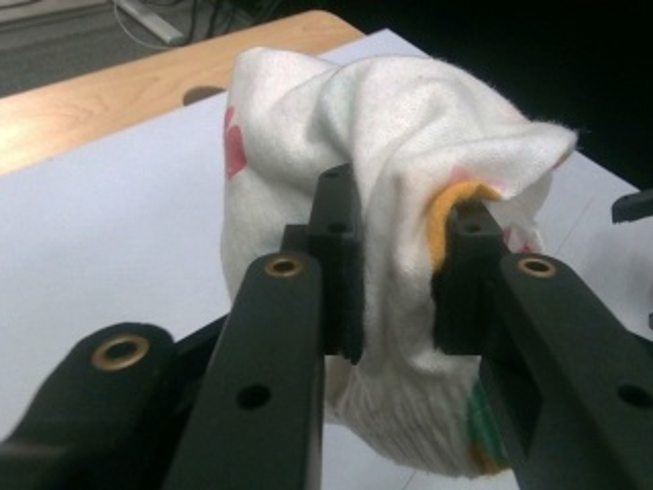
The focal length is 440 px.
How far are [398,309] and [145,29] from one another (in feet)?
6.11

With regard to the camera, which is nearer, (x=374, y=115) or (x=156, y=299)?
(x=374, y=115)

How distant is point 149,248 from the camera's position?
27.7cm

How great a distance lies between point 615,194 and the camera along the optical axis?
0.41 metres

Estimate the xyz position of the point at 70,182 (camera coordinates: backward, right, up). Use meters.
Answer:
(-0.297, -0.165, 0.040)

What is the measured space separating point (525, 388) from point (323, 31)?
1.814 feet

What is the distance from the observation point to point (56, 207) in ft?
0.93

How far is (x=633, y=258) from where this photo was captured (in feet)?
1.19

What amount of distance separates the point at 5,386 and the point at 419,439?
0.21m

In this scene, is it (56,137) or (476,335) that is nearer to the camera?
(476,335)

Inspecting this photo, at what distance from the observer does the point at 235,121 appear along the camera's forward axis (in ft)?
0.43

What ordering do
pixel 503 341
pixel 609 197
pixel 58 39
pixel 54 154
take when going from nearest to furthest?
pixel 503 341 < pixel 54 154 < pixel 609 197 < pixel 58 39

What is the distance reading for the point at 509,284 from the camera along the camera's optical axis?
2.87 inches

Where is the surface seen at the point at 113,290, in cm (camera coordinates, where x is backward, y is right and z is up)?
(-25.5, -11.9, -2.6)

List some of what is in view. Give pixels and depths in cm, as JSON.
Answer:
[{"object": "cloth", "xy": [382, 131], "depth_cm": 10.3}]

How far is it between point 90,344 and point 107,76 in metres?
0.41

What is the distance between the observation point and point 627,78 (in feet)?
2.49

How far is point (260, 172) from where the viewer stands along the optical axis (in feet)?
0.41
